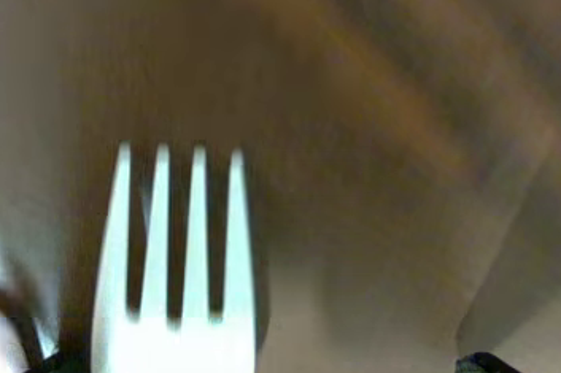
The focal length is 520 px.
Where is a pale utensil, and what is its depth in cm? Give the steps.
Position in the image: (170, 365)
Opposite edges: (95, 311), (254, 316)
Size in the image = sqrt((254 - 95)^2 + (316 - 311)^2) = 159 px
Actual size ≈ 2.6 cm
Distance from the camera = focal length * actual size / size in the image = 520 * 2.6 / 159 = 8.5 cm
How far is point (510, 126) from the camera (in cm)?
7.6
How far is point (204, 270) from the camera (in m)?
0.082
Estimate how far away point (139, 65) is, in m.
0.068
